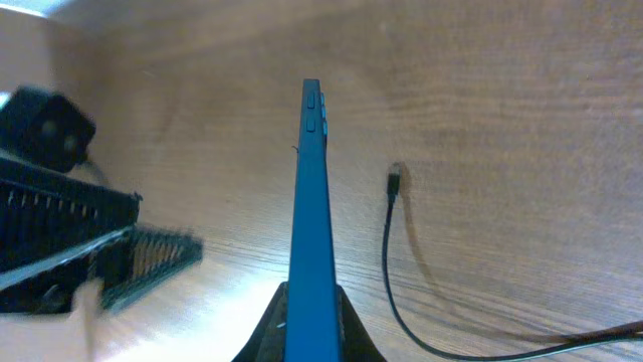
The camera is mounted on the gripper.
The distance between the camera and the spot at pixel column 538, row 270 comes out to 23.0 cm.
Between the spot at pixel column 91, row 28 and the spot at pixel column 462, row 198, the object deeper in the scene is the spot at pixel column 91, row 28.
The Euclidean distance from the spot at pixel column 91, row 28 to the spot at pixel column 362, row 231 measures 61.4 cm.
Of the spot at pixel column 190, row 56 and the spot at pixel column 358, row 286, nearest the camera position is the spot at pixel column 358, row 286.
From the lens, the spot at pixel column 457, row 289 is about 26.4 cm away.
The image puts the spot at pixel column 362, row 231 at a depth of 30.8 cm.
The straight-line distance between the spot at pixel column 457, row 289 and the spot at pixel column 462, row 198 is 7.5 cm.
